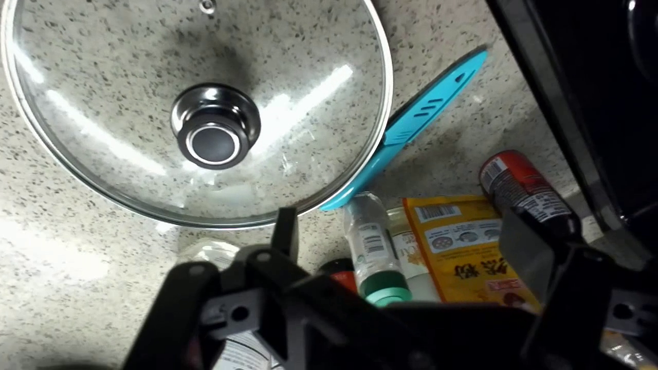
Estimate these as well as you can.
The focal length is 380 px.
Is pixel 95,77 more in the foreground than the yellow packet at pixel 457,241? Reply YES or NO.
YES
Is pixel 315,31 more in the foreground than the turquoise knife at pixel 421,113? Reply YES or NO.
YES
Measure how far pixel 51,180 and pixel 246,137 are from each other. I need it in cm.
roughly 19.1 centimeters
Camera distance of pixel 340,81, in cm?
roughly 29.4 centimeters
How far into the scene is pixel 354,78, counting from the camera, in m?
roughly 0.294 meters
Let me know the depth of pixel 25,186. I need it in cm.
roughly 31.5 centimeters
